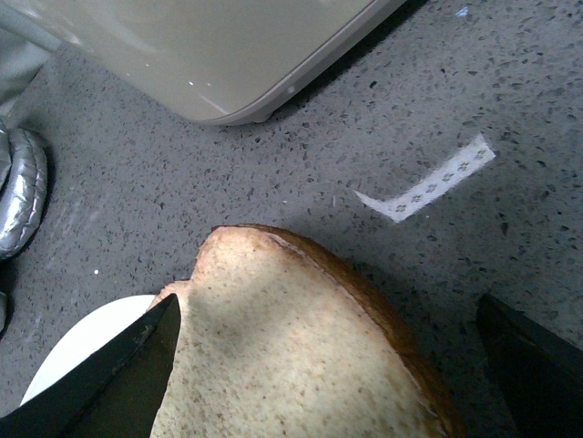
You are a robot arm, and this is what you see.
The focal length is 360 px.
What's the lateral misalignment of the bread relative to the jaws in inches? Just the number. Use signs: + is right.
-0.3
